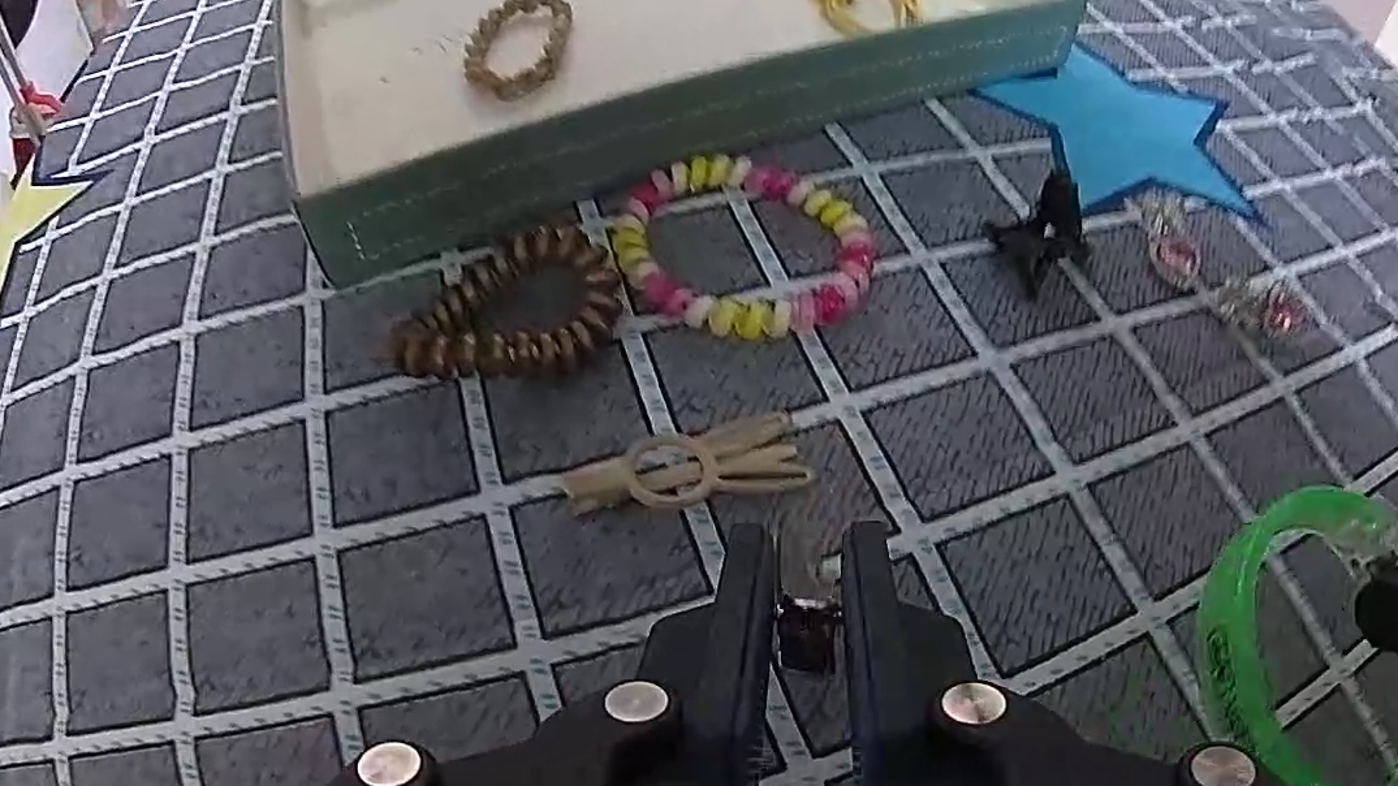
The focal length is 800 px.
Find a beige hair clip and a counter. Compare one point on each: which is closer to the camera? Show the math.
Beige hair clip: at (687, 470), depth ≈ 17.7 cm
Counter: at (151, 623), depth ≈ 13.2 cm
Comparison: 13.2 < 17.7
Closer to the camera: counter
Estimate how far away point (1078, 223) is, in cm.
21.4
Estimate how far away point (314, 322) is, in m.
0.192
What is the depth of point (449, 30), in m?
0.283
